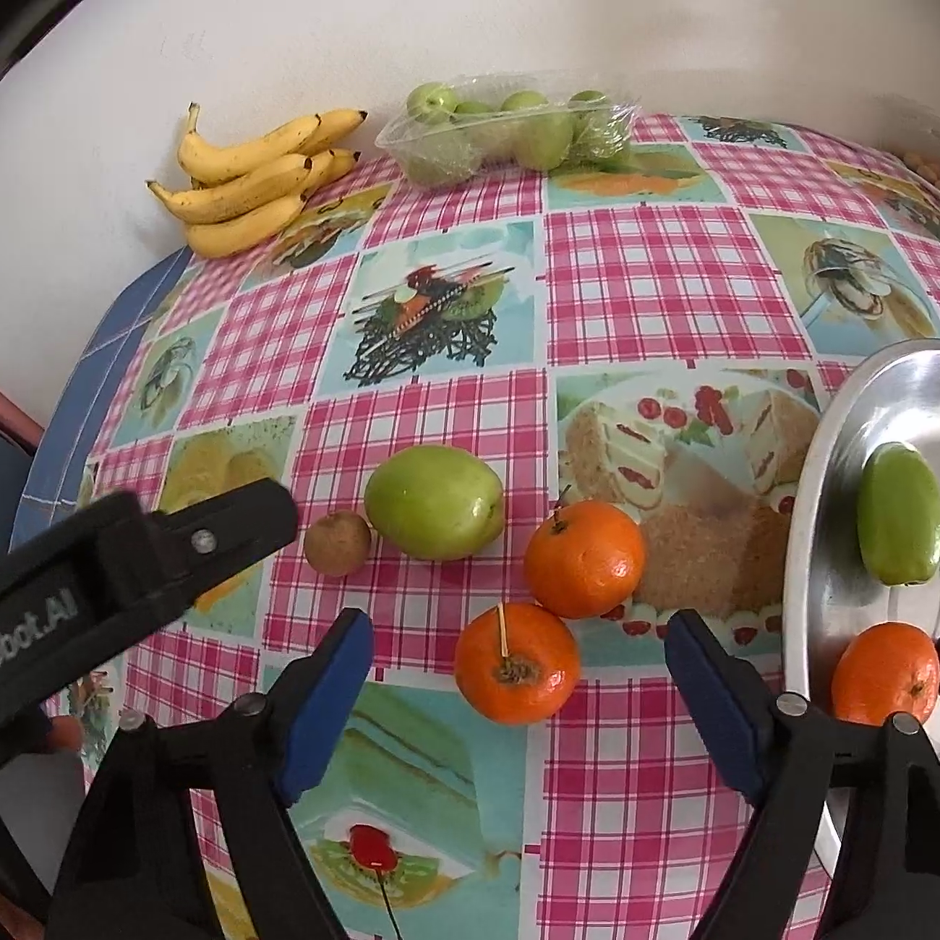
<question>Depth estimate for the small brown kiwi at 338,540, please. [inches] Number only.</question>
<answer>5.9</answer>
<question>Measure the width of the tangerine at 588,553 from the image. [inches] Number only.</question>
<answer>1.3</answer>
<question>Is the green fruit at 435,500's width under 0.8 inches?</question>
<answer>Nope.</answer>
